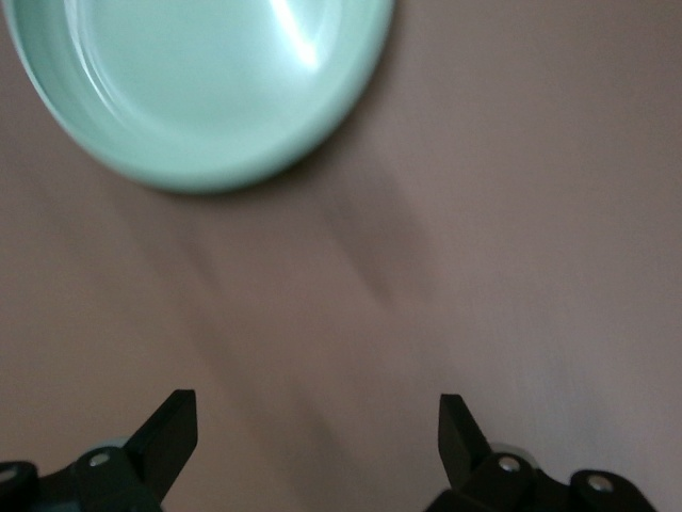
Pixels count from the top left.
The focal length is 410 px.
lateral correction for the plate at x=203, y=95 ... 6.5 centimetres to the left
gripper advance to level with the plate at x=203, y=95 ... 6.7 centimetres
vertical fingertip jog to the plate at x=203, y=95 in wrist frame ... 14.5 centimetres up
